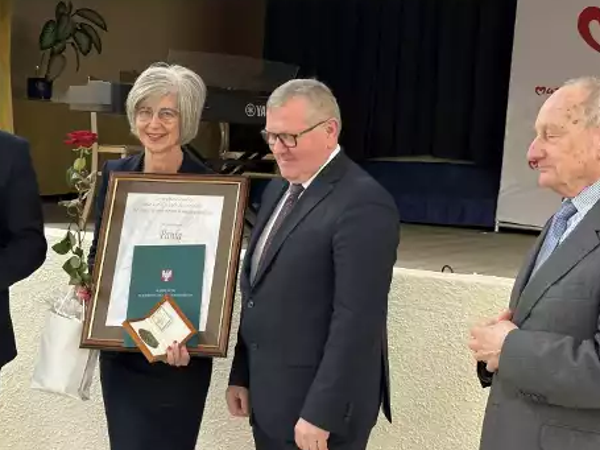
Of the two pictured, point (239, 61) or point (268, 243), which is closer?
point (268, 243)

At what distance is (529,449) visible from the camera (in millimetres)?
1696

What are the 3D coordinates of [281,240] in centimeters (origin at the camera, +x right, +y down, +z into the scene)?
(-4, 4, 207)

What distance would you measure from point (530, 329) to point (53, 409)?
2.04 metres

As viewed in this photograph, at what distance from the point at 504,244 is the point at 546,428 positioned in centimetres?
384

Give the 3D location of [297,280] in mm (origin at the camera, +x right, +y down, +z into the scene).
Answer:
(-6, 123, 2034)

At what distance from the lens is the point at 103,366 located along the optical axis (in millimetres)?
2395

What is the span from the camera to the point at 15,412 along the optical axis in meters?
3.27

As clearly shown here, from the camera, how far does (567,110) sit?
164cm

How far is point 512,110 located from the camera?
6.33 meters

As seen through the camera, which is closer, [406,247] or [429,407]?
[429,407]

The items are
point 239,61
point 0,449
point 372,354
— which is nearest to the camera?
point 372,354

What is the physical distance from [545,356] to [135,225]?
1.13m

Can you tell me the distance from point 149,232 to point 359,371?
665mm

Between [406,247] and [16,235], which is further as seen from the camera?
[406,247]

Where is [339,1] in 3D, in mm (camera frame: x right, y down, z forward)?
(334, -1887, 7733)

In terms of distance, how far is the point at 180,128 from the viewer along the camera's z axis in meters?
2.30

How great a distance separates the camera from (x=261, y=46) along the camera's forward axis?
27.5 ft

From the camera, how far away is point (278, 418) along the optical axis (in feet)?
6.77

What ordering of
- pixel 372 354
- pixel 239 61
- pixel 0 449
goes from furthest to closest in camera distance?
pixel 239 61, pixel 0 449, pixel 372 354

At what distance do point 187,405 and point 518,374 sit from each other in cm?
102

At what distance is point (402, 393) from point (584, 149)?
4.33 feet

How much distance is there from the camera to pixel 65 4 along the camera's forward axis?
18.8 ft
